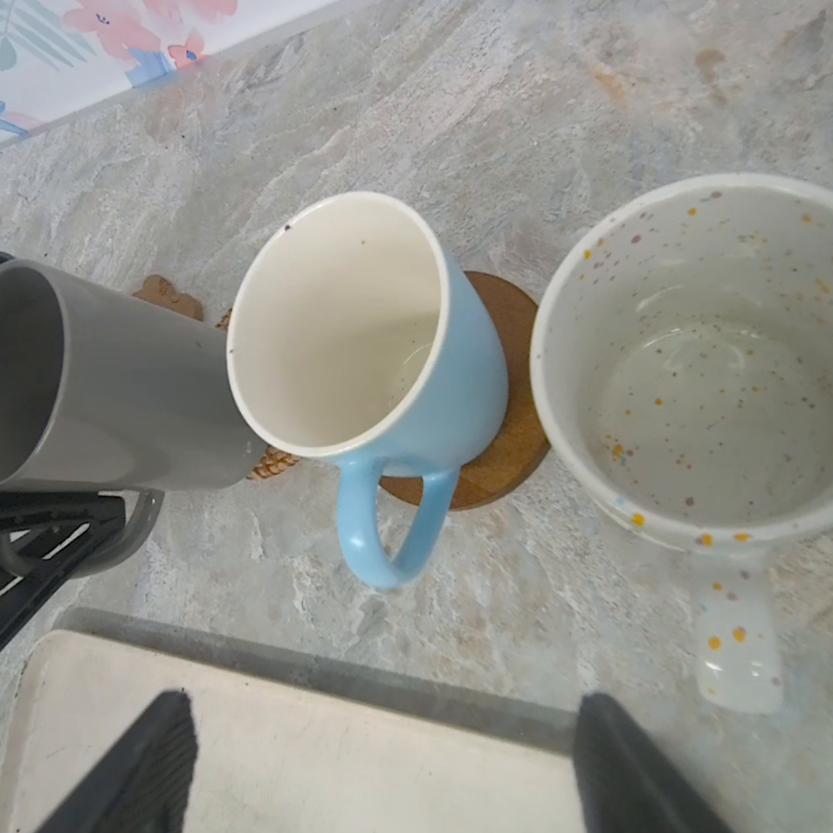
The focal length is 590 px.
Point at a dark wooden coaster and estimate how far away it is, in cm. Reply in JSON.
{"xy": [505, 464], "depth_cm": 25.5}
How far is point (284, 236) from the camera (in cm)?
20.6
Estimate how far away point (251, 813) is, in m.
0.279
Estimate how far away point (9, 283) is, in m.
0.231
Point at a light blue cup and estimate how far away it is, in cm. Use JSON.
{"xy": [366, 352], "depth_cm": 25.8}
